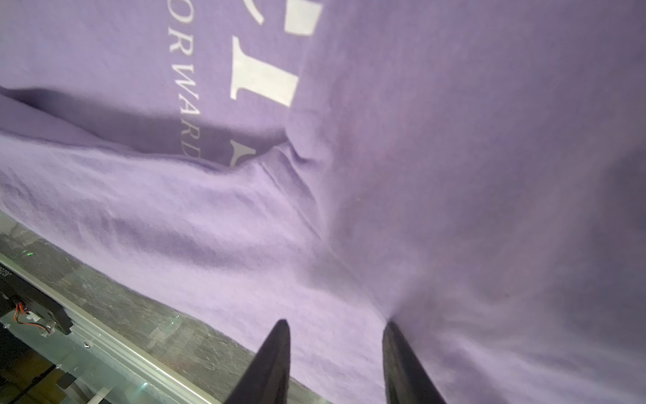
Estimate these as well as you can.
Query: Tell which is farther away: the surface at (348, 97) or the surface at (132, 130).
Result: the surface at (132, 130)
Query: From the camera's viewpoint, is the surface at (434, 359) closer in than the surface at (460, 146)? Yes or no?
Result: no
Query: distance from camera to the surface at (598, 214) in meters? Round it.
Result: around 0.06 m
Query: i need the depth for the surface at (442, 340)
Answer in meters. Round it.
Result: around 0.10 m
